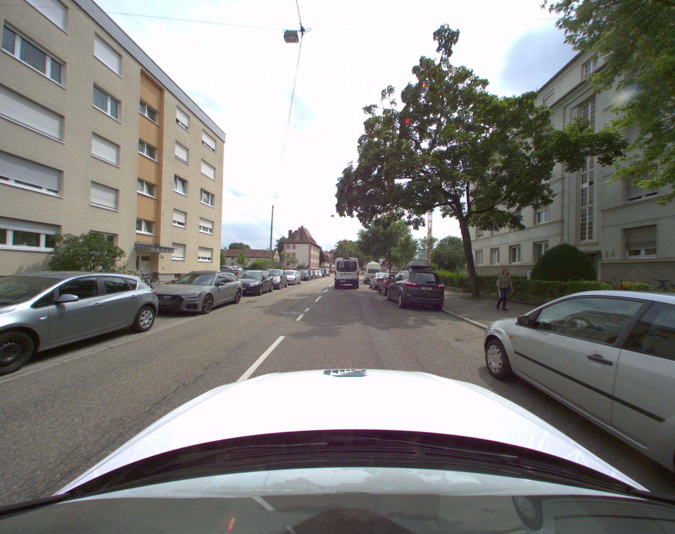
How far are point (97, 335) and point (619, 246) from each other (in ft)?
75.3

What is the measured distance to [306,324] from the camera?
7365 mm

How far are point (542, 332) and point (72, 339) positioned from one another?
751 cm

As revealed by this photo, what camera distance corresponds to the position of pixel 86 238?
13491 millimetres

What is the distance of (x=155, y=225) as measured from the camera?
799 inches

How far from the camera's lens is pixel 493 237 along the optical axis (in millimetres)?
27373

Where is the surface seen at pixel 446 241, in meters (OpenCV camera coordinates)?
(26.70, -6.11, 64.37)

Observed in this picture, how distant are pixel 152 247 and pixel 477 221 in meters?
23.2

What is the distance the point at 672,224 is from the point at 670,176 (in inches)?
464

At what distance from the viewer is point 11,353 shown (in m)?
4.09

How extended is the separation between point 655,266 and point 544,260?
5379 mm

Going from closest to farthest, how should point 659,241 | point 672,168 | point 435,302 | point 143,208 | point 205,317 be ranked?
point 672,168, point 205,317, point 435,302, point 659,241, point 143,208

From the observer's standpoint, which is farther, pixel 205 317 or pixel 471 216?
pixel 471 216

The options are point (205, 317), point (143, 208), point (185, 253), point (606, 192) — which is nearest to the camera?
point (205, 317)

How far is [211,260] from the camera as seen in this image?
90.3ft

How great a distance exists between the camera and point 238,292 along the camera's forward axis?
41.1 ft

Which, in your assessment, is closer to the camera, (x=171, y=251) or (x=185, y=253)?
(x=171, y=251)

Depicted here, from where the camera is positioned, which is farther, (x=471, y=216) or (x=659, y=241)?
(x=471, y=216)

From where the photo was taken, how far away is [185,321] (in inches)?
320

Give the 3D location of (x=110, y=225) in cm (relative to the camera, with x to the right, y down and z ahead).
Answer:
(-1381, -250, 1637)

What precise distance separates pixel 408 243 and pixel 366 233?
12.1 metres

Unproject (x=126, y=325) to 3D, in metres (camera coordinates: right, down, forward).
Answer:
(-4.93, 1.35, 6.26)

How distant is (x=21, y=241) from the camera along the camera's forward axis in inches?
496
